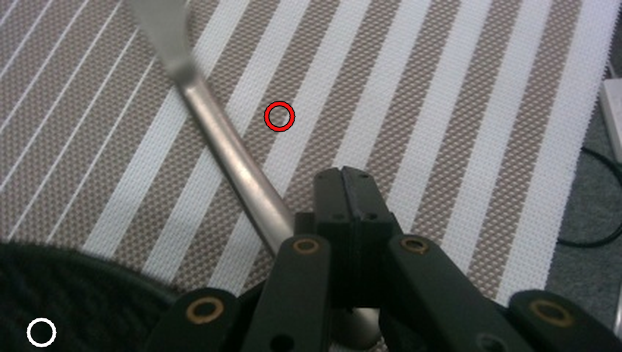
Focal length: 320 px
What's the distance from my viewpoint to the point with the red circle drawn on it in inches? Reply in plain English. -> That's 4.6 in.
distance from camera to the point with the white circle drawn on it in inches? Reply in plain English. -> Looks like 3.5 in.
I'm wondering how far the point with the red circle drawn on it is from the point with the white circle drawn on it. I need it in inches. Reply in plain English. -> roughly 3.8 in
